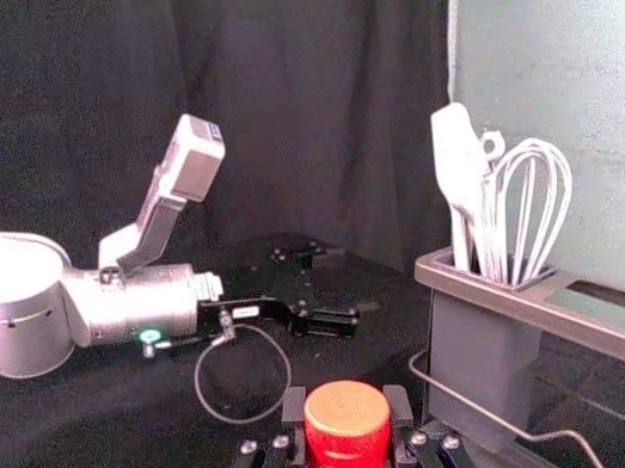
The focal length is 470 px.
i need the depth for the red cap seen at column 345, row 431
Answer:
The depth is 0.132 metres.
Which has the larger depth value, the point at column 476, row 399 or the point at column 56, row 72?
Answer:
The point at column 56, row 72 is further.
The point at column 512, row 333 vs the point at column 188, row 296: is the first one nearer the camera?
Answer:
Yes
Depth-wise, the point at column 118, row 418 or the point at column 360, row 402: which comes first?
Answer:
The point at column 360, row 402, by the look of it.
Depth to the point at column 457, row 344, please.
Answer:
The camera is 0.313 metres from the point at column 457, row 344.
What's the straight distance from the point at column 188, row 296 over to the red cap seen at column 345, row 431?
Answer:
Looks like 0.253 metres.
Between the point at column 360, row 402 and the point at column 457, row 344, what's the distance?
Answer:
I get 0.190 metres.
